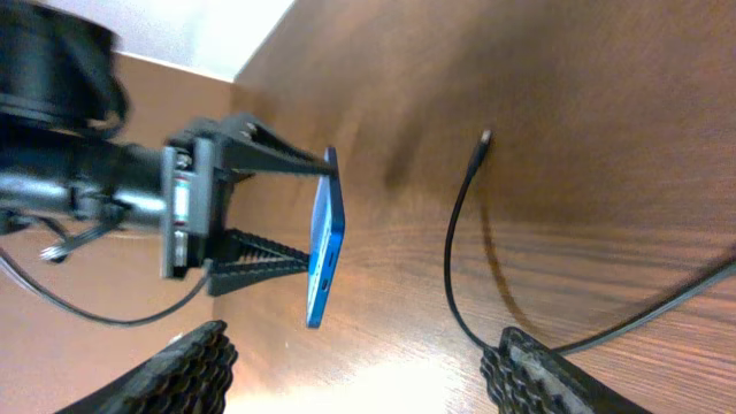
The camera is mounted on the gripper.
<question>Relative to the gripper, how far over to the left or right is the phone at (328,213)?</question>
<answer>2.3 cm to the left, roughly.</answer>
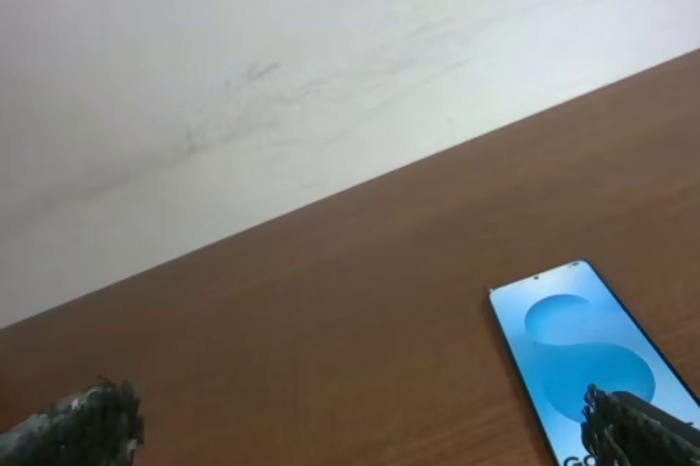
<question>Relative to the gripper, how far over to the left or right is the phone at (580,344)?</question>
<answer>12.4 cm to the right, roughly.</answer>
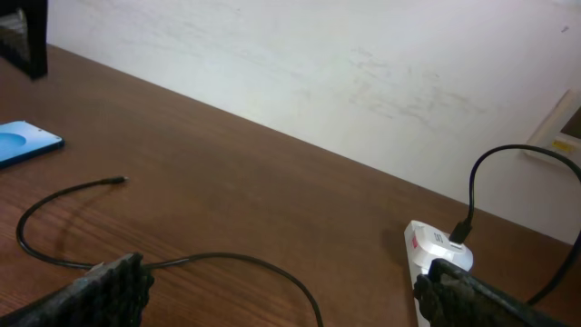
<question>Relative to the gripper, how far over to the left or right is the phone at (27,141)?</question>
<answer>32.1 cm to the left, roughly.</answer>
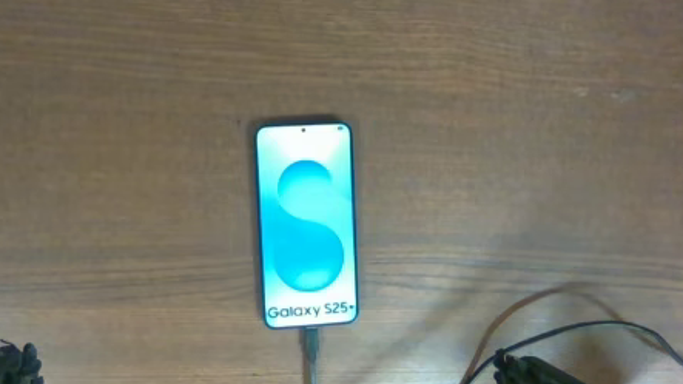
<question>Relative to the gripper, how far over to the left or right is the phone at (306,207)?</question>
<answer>2.1 cm to the right, roughly.</answer>
